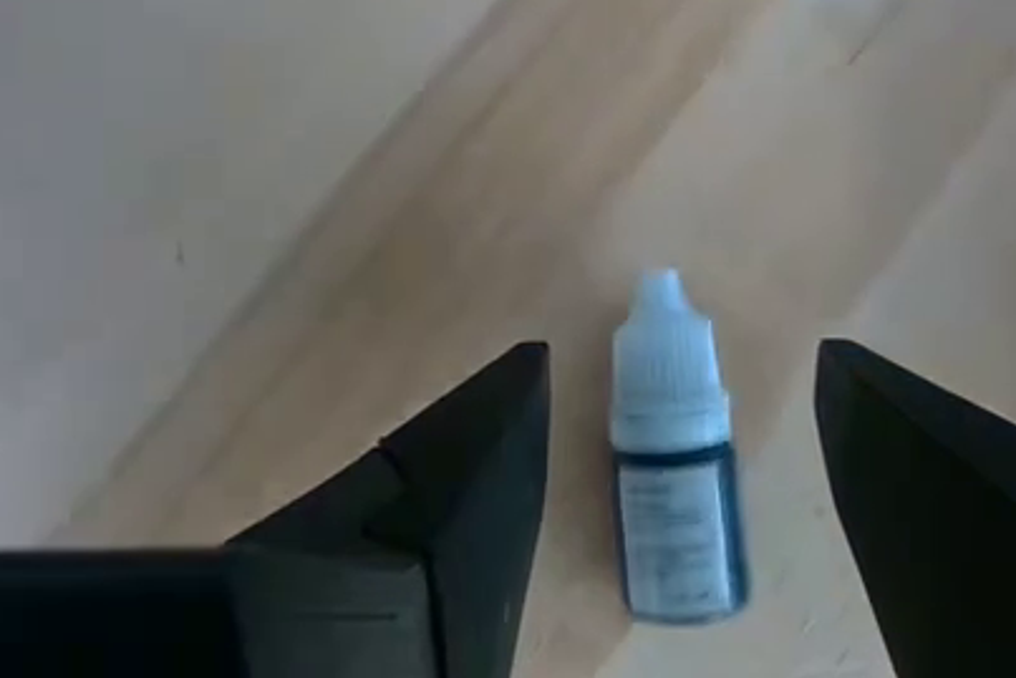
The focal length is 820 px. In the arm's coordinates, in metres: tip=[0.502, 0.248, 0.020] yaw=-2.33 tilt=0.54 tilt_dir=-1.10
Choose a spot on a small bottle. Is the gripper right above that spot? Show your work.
Small bottle: at (674, 475)
Going straight down, the gripper lands at: (695, 383)
Offset right in the image ≈ -0.003 m
Offset up in the image ≈ -0.013 m
Image right, in the arm's axes = (cos(yaw), sin(yaw)) = (cos(-2.33), sin(-2.33)) = (-0.688, -0.725)
Image up, in the arm's axes = (-sin(yaw), cos(yaw)) = (0.725, -0.688)
Move = offset right × image right + offset up × image up = -0.003 × (-0.688, -0.725) + (-0.013) × (0.725, -0.688) = (-0.007, 0.011) m
Target = tip + move = (0.502, 0.248) + (-0.007, 0.011) = (0.495, 0.259) m
Length of the move = √((-0.007)² + 0.011²) = 0.013 m
Lined up (within 0.02 m)? 0.013 < 0.02, so yes
